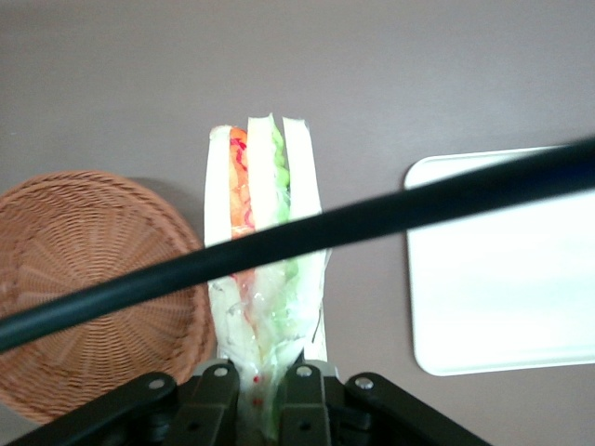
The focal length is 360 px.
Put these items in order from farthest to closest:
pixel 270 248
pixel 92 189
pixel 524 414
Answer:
pixel 524 414 > pixel 92 189 > pixel 270 248

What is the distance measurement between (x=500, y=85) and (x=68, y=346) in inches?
23.69

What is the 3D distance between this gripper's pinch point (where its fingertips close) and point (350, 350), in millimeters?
309

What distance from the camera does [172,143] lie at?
0.426 metres

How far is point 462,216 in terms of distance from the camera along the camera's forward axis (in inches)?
2.74

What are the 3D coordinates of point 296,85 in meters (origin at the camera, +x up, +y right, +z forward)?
(0.166, -0.005, 0.420)

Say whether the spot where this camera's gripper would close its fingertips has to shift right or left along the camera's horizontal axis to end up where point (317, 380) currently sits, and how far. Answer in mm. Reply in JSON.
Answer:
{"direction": "right", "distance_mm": 18}

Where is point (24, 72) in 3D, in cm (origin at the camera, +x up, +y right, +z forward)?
(18.2, -32.3, 42.2)

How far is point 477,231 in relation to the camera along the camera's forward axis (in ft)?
1.408

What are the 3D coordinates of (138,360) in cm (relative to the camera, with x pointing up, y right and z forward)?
(-16.2, -19.6, 43.5)

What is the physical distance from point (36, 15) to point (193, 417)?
1.709ft

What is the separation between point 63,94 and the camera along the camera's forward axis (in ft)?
1.388

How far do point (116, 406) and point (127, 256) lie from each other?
0.357 m

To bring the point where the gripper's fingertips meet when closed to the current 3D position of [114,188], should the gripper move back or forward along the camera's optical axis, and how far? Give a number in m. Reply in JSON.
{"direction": "forward", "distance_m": 0.209}

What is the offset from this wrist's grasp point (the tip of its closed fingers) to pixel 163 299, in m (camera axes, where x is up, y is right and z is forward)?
(-0.033, -0.150, 0.264)

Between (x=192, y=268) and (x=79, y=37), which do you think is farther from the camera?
(x=79, y=37)

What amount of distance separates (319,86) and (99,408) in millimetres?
395

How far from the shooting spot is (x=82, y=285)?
42.5 centimetres

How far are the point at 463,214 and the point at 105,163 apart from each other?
0.452 metres

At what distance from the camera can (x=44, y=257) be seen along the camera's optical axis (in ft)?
1.396

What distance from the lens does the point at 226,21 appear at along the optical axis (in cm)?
41.5

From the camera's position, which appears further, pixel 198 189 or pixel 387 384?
pixel 198 189

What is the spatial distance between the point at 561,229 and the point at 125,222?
1.691 ft

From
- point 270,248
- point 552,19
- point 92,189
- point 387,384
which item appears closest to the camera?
point 270,248

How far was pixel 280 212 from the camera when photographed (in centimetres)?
14.4

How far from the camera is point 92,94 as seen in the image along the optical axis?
42.3 cm
